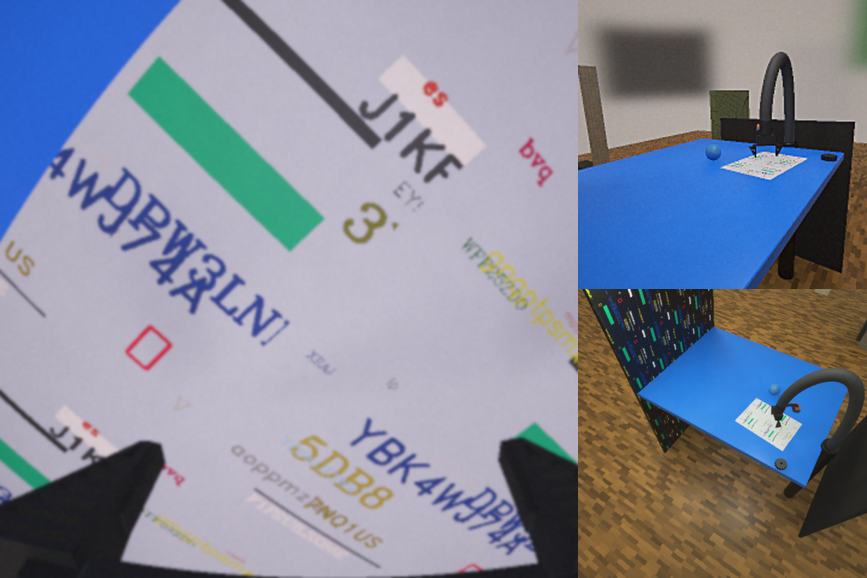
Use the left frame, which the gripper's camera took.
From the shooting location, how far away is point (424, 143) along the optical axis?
0.104m

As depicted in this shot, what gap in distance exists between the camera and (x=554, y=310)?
0.116 m

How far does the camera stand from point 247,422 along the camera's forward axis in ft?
0.455

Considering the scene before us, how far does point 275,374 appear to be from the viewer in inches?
5.17

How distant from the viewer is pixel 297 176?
4.34 inches

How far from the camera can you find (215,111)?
0.107 meters

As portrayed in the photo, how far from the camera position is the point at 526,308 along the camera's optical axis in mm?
117

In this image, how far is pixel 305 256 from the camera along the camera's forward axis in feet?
0.386

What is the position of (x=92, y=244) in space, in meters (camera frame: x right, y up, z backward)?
(-0.048, 0.010, -0.123)

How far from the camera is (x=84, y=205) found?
0.119 meters
